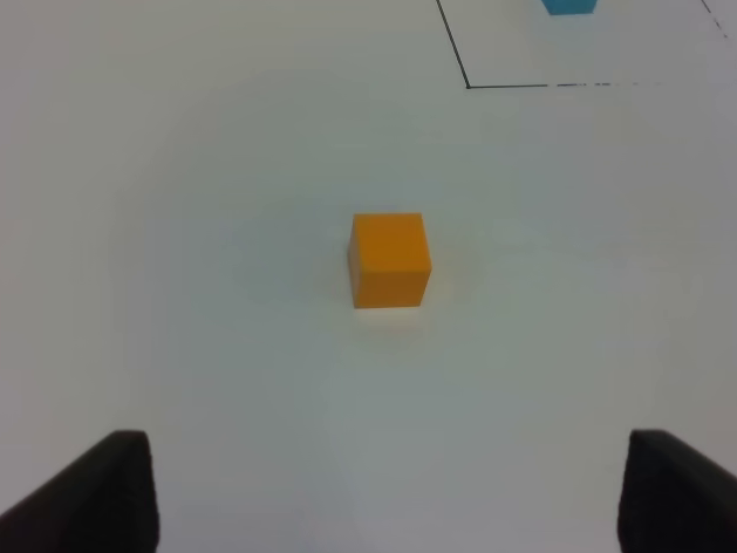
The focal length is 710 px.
In this image, the depth of the spot at pixel x=184, y=341 is roughly 0.367 m.
The photo places the spot at pixel x=282, y=384 at a depth of 0.358 m.
From the lens, the spot at pixel x=216, y=53 is about 0.506 m away.
Of the pair the spot at pixel x=614, y=292 and the spot at pixel x=613, y=509, the one farther out is the spot at pixel x=614, y=292.
In this image, the depth of the spot at pixel x=504, y=163 is roughly 0.471 m.
The distance from the camera to the spot at pixel x=63, y=145 comes out to 0.439 m.
